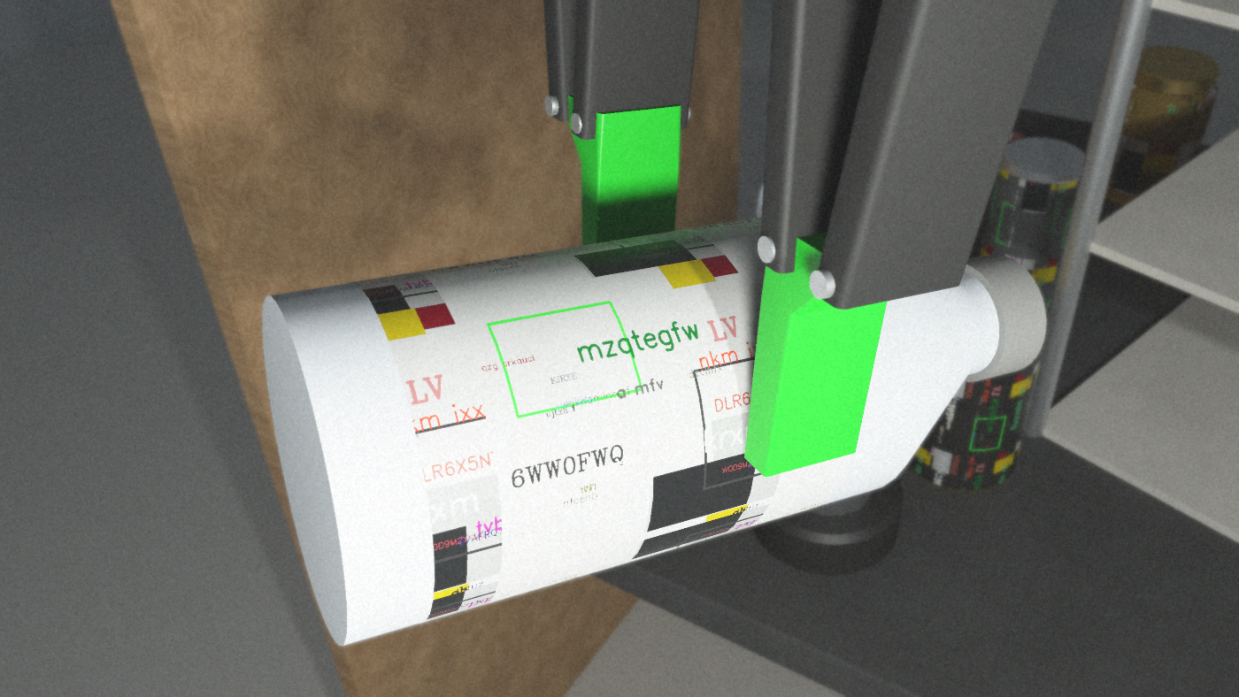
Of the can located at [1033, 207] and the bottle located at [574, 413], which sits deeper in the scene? can
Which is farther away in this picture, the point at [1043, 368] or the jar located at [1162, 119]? jar located at [1162, 119]
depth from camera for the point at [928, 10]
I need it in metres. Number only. 0.140
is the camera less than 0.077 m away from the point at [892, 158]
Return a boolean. False
